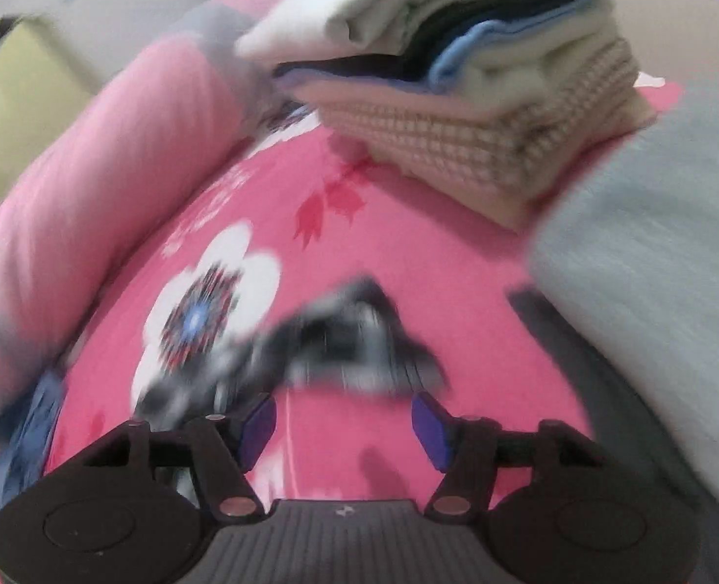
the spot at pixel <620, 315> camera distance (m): 0.135
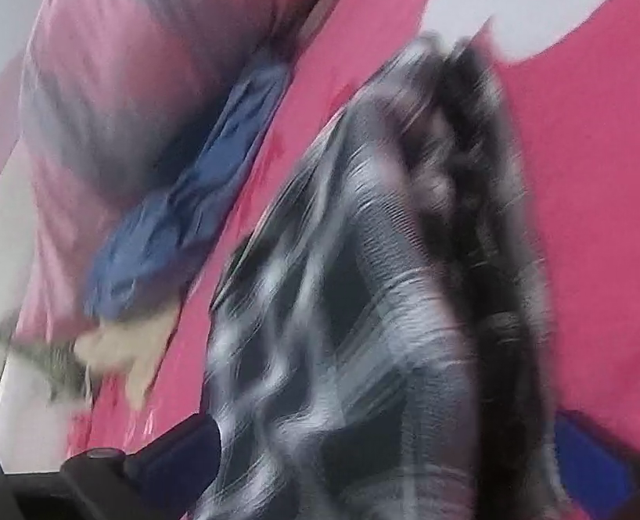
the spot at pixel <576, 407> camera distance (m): 0.129
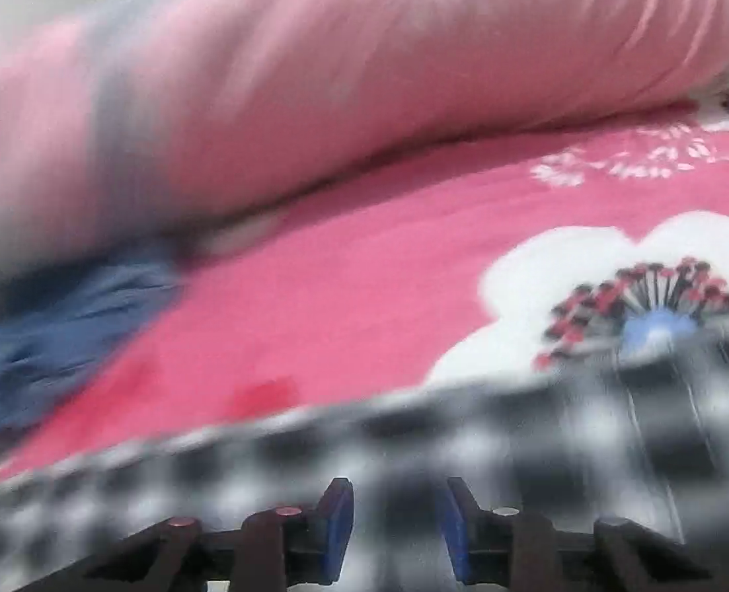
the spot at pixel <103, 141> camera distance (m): 0.376
